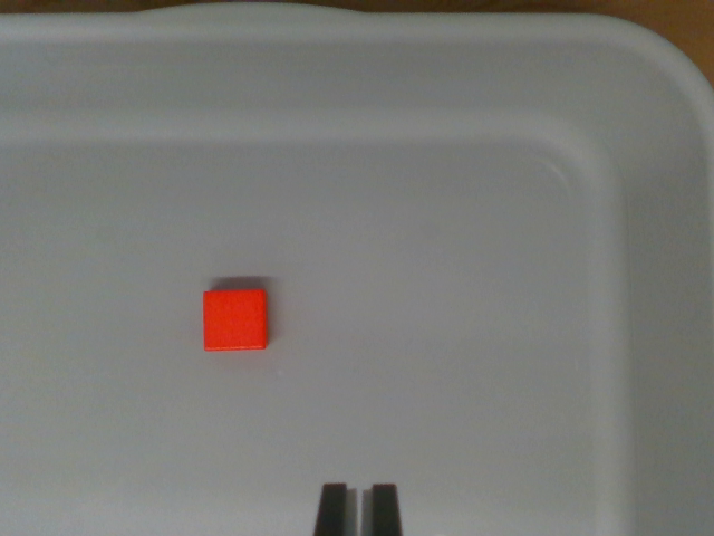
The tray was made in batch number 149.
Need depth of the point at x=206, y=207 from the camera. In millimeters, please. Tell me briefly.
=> The depth is 521mm.
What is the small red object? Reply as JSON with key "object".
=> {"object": "block"}
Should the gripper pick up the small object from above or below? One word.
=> Above
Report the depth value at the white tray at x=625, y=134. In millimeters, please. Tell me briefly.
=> I'd estimate 486mm.
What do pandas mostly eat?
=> Bamboo
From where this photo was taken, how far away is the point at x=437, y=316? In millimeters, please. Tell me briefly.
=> Close to 526mm.
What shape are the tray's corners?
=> Rounded
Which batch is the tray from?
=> The tray is from batch number 149.
